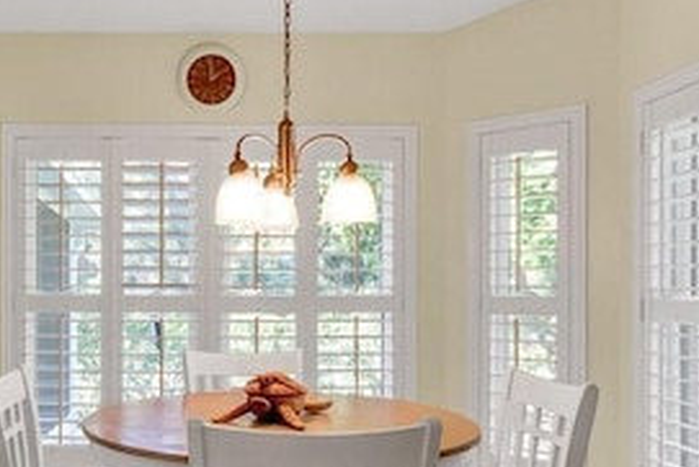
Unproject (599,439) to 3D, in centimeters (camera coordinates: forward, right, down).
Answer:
(340, 96, 82)

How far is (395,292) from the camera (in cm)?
379

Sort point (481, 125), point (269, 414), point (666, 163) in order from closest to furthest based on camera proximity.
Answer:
1. point (269, 414)
2. point (666, 163)
3. point (481, 125)

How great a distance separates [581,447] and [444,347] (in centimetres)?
162

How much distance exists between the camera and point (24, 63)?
356cm

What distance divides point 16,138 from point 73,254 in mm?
579

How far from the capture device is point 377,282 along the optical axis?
378cm

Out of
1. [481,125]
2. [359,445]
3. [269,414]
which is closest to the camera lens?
[359,445]

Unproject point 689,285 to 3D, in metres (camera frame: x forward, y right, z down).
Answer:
(2.96, 1.10, 0.18)

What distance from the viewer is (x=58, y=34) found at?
3578 millimetres

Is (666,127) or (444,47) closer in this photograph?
(666,127)

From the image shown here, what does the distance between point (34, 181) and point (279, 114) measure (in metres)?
1.14

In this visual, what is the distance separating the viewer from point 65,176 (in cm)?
353

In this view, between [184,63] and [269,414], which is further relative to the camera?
[184,63]

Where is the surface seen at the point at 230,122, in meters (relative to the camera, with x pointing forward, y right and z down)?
(3.68, -0.54, -0.49)

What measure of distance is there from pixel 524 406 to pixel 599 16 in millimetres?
1714

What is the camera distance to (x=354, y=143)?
379 cm

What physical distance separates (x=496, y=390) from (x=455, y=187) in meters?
0.91

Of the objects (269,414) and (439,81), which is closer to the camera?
(269,414)

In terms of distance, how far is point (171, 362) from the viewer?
3.57 metres

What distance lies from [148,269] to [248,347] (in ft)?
1.87

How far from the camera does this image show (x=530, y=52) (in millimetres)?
3645

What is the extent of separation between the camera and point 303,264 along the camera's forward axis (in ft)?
12.2
